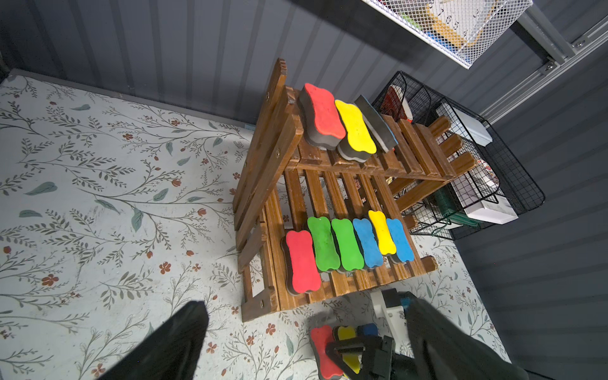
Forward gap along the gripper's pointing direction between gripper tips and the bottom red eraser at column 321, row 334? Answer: Along the tool axis, the bottom red eraser at column 321, row 334 sits beyond the tool tip by 15.8 cm.
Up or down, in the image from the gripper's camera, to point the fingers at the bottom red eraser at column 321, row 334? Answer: In the wrist camera image, pointing straight at the bottom red eraser at column 321, row 334 requires the gripper to move down.
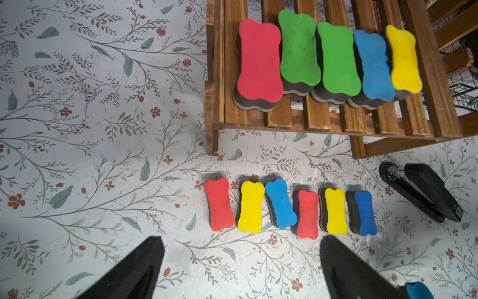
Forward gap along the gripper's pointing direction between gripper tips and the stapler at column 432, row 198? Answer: Along the tool axis, the stapler at column 432, row 198 sits beyond the tool tip by 17.1 cm.
